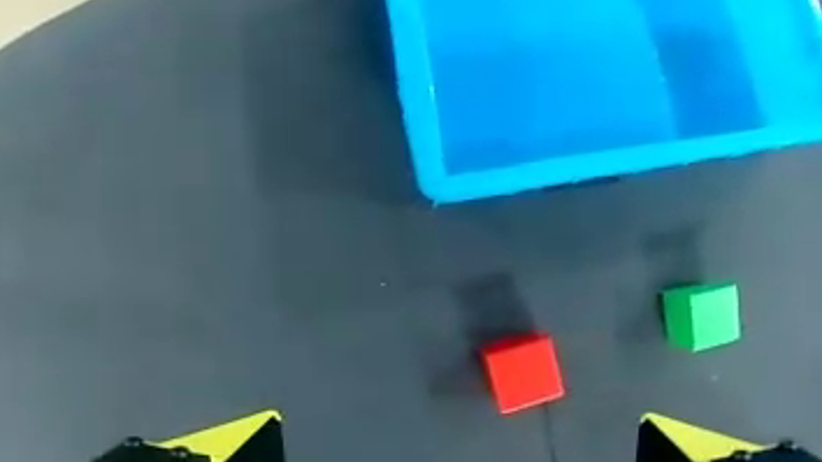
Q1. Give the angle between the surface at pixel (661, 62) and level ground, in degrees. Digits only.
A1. 1

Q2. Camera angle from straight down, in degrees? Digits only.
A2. 5

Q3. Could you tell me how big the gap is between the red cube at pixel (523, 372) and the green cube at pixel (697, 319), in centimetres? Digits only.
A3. 6.7

